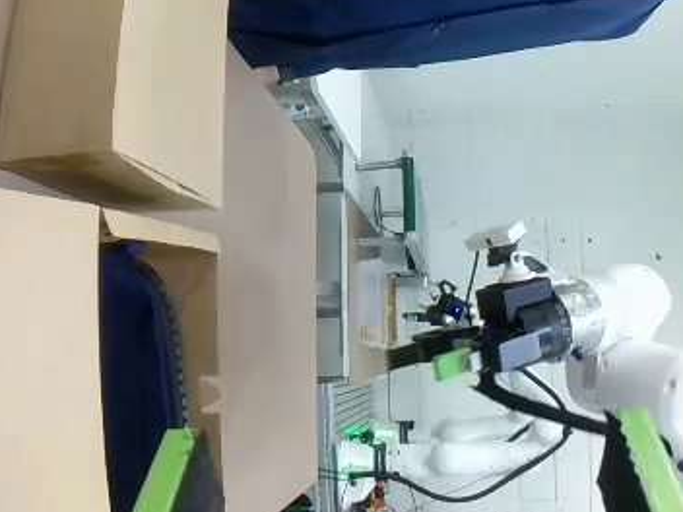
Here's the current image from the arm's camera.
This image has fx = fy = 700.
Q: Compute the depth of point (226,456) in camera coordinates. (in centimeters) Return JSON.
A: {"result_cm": 74.8}
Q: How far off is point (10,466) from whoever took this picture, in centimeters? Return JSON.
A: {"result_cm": 28.6}
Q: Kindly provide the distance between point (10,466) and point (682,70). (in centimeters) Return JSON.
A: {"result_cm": 372.0}
